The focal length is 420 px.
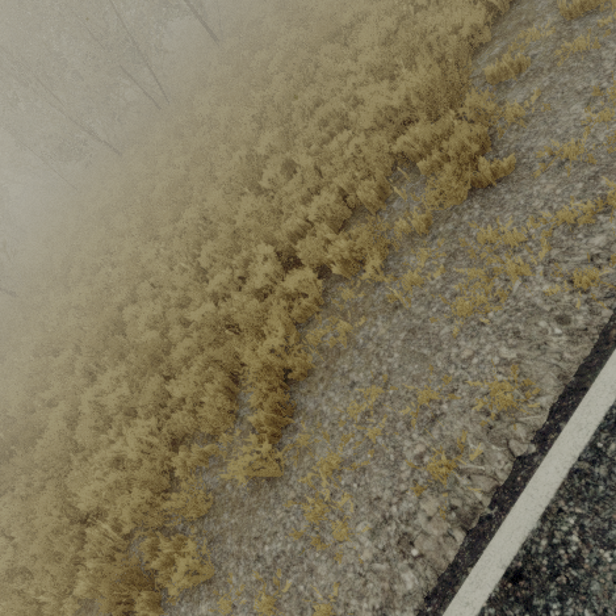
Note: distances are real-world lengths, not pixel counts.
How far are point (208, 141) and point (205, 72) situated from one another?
7.40m

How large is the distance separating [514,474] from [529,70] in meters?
5.21

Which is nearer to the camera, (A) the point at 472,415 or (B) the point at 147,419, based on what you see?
(A) the point at 472,415

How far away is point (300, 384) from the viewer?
5055 mm

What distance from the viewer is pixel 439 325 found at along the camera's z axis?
4.40m

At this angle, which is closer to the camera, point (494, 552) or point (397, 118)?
point (494, 552)

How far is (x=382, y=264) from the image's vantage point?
17.0 feet

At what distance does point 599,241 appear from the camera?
3.93 metres

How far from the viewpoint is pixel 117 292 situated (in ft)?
33.5

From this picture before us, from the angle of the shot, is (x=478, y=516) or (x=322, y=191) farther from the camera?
(x=322, y=191)

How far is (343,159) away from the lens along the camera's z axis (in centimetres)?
711

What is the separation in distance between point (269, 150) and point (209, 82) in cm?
935

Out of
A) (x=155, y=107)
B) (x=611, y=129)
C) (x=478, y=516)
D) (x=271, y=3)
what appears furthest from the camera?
(x=155, y=107)

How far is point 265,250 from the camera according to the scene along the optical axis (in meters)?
6.46

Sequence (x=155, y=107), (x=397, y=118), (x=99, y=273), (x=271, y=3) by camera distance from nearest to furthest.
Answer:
(x=397, y=118) < (x=99, y=273) < (x=271, y=3) < (x=155, y=107)

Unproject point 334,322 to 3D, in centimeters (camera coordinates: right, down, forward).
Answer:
(31, 19, 527)

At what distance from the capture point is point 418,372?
166 inches

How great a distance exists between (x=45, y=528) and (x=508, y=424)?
6.36 metres

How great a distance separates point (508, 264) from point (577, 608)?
9.36 feet

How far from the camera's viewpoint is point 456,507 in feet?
10.9

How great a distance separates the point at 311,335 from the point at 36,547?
569cm

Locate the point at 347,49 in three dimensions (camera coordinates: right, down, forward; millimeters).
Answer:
(827, -5683, 9595)

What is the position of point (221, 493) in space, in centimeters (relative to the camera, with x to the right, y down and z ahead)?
(-103, 219, 481)
